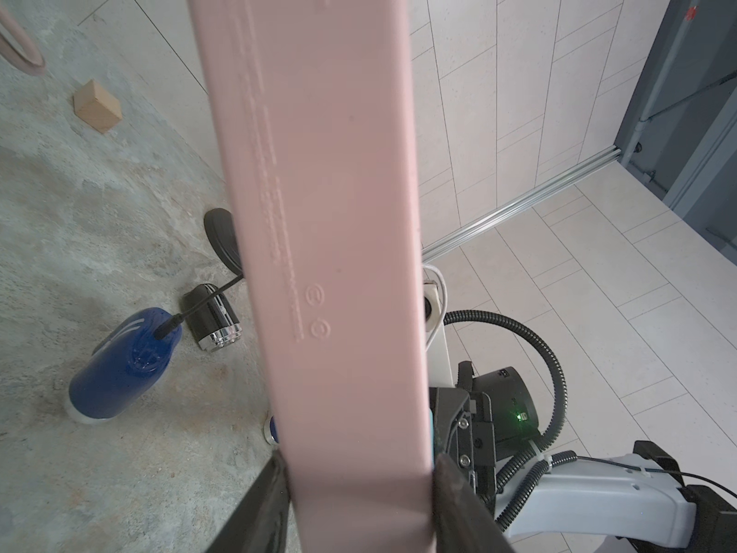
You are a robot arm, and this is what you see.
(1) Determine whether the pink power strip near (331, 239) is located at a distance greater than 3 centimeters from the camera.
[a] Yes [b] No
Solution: a
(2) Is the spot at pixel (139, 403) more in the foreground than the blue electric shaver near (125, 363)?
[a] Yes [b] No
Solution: b
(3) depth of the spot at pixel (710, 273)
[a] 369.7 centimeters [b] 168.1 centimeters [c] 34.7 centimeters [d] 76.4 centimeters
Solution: d
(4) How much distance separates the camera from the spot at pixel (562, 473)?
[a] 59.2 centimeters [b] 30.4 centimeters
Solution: b
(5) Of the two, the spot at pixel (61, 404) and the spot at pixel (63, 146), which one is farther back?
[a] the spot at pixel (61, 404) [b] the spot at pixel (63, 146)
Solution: b
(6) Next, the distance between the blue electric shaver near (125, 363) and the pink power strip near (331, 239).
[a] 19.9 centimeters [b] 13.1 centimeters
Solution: a
